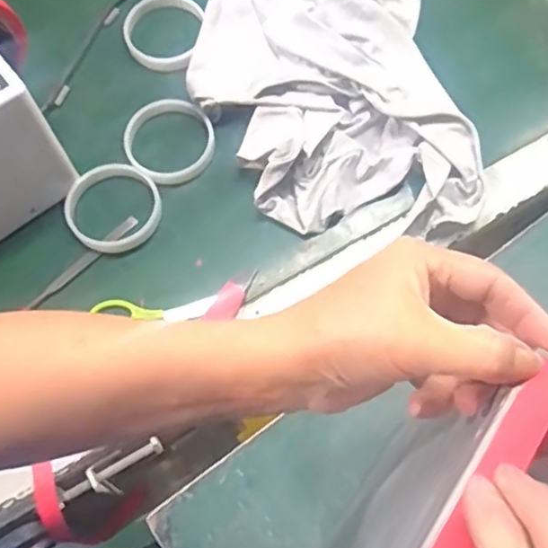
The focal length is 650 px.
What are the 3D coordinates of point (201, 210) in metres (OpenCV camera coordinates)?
(-0.066, -0.058, 0.606)

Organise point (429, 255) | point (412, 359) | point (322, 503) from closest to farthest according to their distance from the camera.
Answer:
point (412, 359) < point (429, 255) < point (322, 503)

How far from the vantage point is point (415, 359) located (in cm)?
23.4

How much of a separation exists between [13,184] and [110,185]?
0.269ft

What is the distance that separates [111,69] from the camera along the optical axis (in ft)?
2.170

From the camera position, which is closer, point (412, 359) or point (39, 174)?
point (412, 359)

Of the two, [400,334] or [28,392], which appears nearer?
[400,334]

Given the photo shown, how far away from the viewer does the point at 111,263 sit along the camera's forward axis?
594mm

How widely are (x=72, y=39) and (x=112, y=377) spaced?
507 millimetres

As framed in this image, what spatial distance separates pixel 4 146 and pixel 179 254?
167 millimetres

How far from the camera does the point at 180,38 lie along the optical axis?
655mm

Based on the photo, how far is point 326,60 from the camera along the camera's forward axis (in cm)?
62.5

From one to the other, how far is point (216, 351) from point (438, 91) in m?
0.472

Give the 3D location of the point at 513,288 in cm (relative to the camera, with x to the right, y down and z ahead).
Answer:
(9.6, 0.6, 25.7)

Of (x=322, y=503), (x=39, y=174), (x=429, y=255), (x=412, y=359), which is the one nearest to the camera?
(x=412, y=359)

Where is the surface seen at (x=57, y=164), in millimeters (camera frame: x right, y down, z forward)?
(-188, -95, 581)

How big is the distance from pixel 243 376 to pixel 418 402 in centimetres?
6.9

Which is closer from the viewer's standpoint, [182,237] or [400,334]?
[400,334]

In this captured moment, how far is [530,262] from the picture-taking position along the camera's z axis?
592 mm

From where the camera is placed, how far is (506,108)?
25.88 inches

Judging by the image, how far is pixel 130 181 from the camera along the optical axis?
60.6 centimetres

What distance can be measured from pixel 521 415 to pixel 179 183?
43.8cm

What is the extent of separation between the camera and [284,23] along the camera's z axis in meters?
0.631
